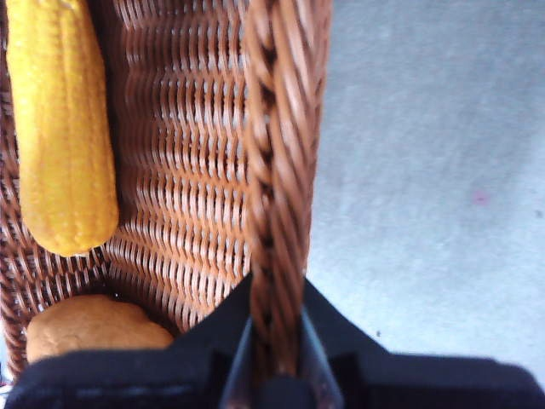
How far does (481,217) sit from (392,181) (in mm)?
69

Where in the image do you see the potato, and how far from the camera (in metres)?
(94, 327), 0.201 metres

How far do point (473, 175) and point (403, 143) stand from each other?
5.6cm

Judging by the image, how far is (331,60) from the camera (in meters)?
0.31

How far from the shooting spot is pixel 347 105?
308mm

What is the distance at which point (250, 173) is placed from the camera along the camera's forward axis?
0.09 m

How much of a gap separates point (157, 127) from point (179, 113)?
0.02 meters

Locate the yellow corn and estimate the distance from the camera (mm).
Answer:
(64, 128), 187 mm

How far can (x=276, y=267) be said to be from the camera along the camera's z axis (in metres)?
0.10

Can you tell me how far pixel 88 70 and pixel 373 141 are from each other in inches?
8.04

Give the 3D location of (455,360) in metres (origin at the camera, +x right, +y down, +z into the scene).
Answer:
(0.027, 0.024, 0.058)

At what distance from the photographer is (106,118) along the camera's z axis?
204 millimetres

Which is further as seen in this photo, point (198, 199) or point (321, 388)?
point (198, 199)

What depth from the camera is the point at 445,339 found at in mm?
304

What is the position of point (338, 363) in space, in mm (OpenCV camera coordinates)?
(9, 26, 62)

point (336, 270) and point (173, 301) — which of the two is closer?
point (173, 301)

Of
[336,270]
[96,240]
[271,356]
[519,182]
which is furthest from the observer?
[336,270]

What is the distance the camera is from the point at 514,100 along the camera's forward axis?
26.8cm

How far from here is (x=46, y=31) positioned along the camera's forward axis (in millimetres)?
178
